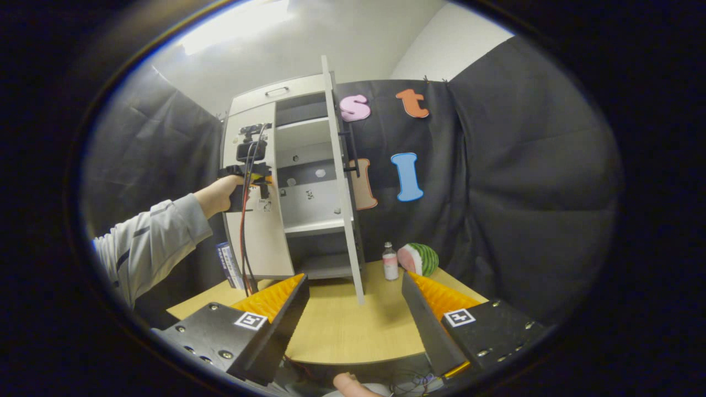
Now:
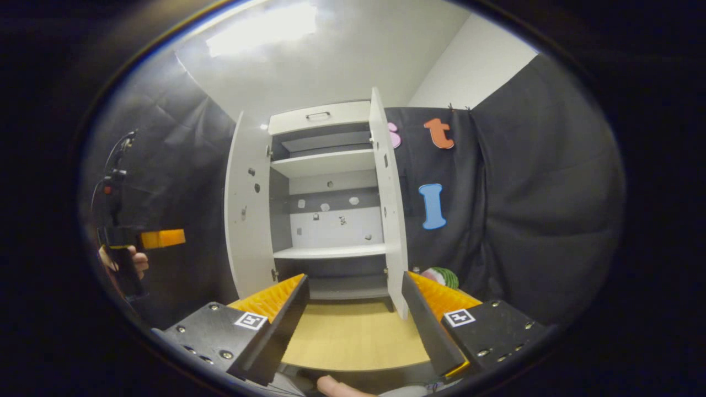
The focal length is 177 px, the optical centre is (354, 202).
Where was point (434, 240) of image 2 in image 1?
[411, 213]
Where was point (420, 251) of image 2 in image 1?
[396, 225]
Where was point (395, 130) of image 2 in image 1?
[364, 101]
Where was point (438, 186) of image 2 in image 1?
[412, 155]
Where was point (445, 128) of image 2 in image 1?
[419, 98]
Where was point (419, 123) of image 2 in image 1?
[390, 94]
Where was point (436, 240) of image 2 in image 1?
[413, 213]
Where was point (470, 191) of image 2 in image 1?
[449, 161]
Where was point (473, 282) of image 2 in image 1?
[458, 261]
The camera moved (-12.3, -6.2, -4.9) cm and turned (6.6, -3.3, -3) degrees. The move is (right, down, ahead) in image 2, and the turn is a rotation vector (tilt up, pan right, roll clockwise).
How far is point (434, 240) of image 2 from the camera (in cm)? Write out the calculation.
Same point in image 1: (411, 213)
Lens distortion: too large to triangulate
Depth by eye ≈ 106.3 cm
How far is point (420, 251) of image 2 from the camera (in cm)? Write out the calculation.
Same point in image 1: (396, 225)
Lens distortion: too large to triangulate
Depth by eye ≈ 106.9 cm
